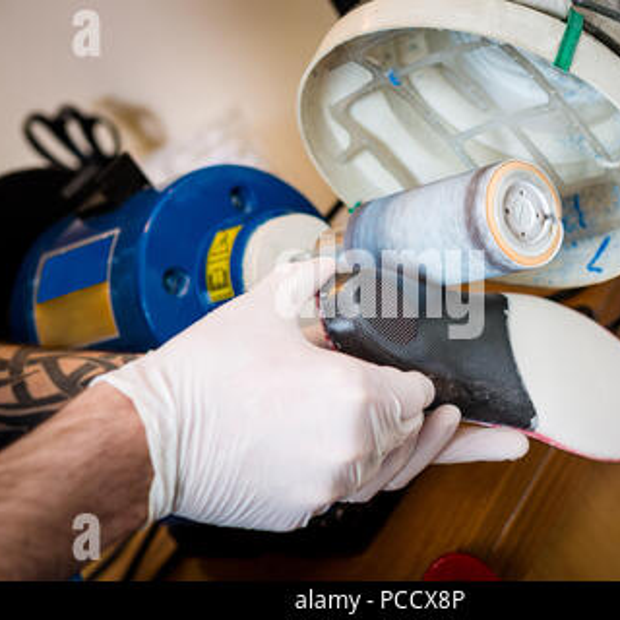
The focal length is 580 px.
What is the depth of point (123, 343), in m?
0.409
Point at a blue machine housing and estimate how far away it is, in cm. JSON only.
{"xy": [146, 258], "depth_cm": 38.7}
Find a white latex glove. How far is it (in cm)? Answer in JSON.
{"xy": [285, 417], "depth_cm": 31.3}
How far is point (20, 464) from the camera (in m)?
0.266
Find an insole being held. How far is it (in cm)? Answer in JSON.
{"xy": [506, 361], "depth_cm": 36.6}
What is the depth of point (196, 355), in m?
0.321
